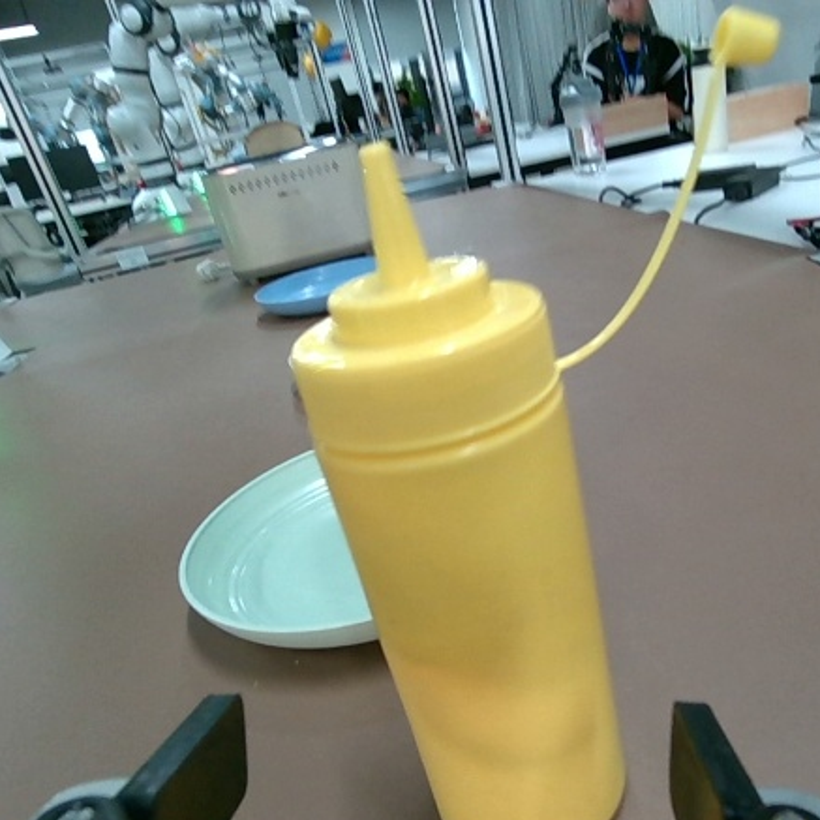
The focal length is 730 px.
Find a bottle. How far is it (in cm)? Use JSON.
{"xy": [426, 376], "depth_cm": 14.4}
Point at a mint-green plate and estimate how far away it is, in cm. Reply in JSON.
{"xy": [269, 573], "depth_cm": 37.7}
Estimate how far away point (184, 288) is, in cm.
125.9
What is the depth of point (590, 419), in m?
0.492
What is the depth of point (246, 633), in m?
0.306
